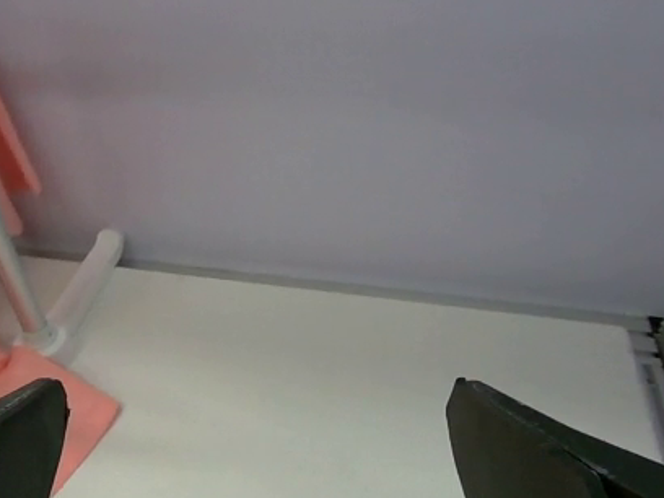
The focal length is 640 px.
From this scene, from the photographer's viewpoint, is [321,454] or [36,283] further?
[36,283]

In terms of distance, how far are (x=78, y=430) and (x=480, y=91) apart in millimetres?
486

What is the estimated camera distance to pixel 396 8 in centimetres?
57.9

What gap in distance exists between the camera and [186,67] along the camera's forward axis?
63.0cm

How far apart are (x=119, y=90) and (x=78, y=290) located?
0.223 metres

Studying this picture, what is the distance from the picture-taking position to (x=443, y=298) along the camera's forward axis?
752 millimetres

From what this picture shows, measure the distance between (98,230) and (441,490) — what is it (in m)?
0.499

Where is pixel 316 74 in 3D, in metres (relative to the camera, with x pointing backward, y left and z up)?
(-0.621, 0.016, 0.164)

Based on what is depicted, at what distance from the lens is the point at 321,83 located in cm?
62.6

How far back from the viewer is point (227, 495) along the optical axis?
20.85 inches

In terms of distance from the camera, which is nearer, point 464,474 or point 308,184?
point 464,474

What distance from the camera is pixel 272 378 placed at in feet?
2.081

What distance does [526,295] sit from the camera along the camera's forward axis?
751 millimetres

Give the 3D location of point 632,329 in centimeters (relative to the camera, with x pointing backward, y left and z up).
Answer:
(-73.1, -32.4, -8.9)

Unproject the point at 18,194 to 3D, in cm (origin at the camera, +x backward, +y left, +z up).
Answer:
(-74.8, 38.1, 6.8)

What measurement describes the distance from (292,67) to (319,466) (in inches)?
14.53

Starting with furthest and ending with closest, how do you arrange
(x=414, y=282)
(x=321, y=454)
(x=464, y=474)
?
(x=414, y=282) → (x=321, y=454) → (x=464, y=474)

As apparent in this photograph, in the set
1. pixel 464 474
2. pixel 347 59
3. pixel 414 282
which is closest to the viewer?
pixel 464 474

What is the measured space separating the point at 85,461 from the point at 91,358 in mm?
126

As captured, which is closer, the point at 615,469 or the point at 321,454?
the point at 615,469

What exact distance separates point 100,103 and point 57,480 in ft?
1.258

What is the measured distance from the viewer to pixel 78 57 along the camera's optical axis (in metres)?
0.636

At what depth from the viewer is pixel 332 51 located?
0.605 metres
